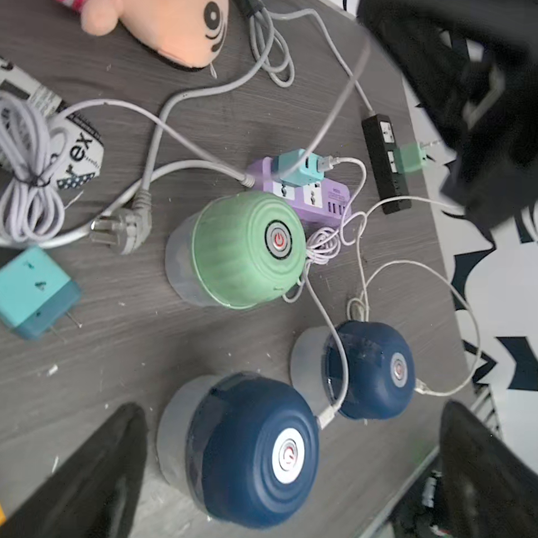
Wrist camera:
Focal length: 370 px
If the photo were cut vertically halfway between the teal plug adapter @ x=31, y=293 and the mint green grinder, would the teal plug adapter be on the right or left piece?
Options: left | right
left
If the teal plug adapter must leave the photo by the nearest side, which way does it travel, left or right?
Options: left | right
left
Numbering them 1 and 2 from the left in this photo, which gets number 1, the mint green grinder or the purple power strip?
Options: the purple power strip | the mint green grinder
the mint green grinder
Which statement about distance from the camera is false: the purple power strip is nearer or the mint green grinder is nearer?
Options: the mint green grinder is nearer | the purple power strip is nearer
the purple power strip is nearer
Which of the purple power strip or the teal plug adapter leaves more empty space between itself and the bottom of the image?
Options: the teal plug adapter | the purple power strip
the purple power strip
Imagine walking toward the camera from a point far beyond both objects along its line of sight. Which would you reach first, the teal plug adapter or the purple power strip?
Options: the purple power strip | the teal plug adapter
the purple power strip
